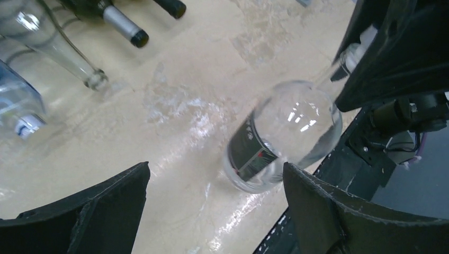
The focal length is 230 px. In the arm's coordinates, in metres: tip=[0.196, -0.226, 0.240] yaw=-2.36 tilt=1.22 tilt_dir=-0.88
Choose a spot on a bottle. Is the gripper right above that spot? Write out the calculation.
Bottle: at (28, 25)
Going straight down, the gripper lands at: (188, 194)
Offset right in the picture ≈ -0.238 m
Offset up in the picture ≈ 0.215 m
Picture right, in the arm's axes = (cos(yaw), sin(yaw)) = (cos(-2.36), sin(-2.36)) = (-0.710, -0.704)
Picture up, in the arm's axes = (-sin(yaw), cos(yaw)) = (0.704, -0.710)
Move = offset right * picture right + offset up * picture up = -0.238 * (-0.710, -0.704) + 0.215 * (0.704, -0.710) = (0.320, 0.015) m
Goal = tip + move = (0.196, -0.226) + (0.320, 0.015) = (0.516, -0.211) m
Distance to move = sqrt(0.320^2 + 0.015^2) = 0.320 m
Lined up (within 0.02 m)? 0.320 >= 0.02, so no
